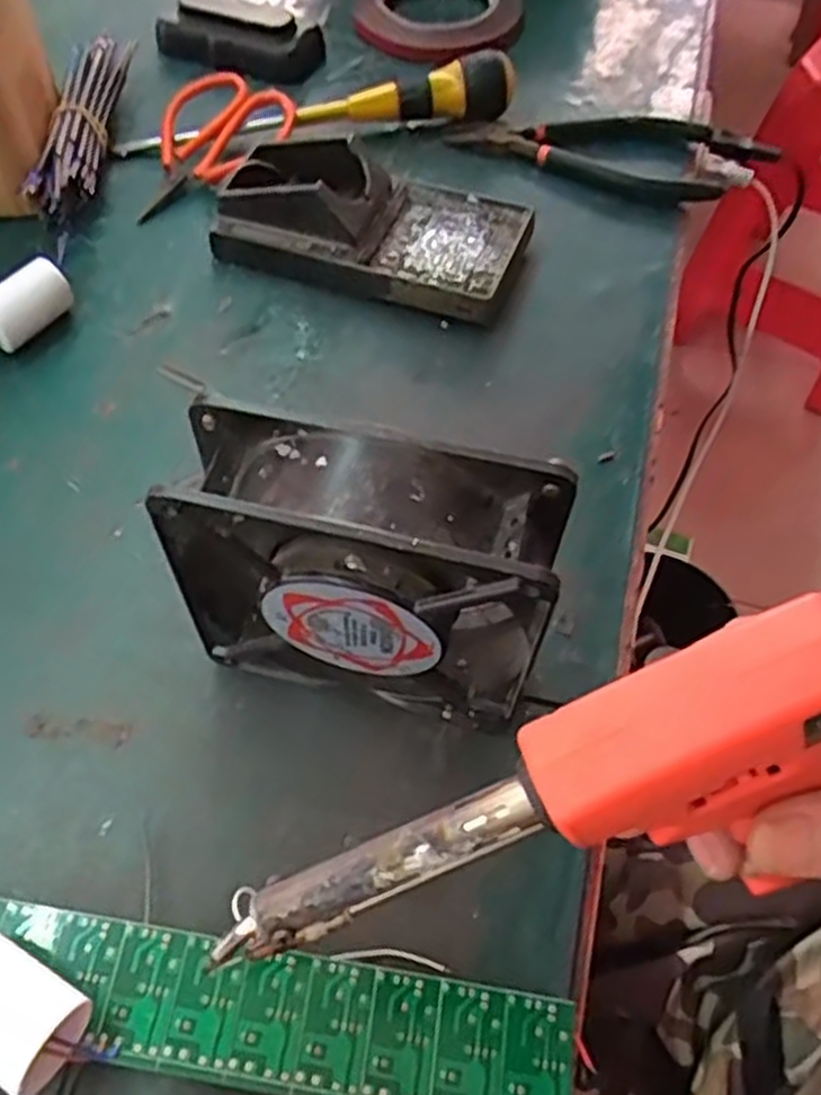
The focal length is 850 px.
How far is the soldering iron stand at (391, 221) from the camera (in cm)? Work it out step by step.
Edge pixels: (224, 184), (521, 266)
True span ≈ 16.2 cm
Span in the image = √((521 − 224)² + (266 − 184)²) = 308 px
Distance from the camera = focal length × true span / span in the image = 850 × 16.2 / 308 = 44.7 cm
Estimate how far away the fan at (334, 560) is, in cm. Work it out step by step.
Edge pixels: (145, 508), (559, 585)
True span ≈ 14.3 cm
Span in the image = √((559 − 145)² + (585 − 508)²) = 421 px
Distance from the camera = focal length × true span / span in the image = 850 × 14.3 / 421 = 28.9 cm
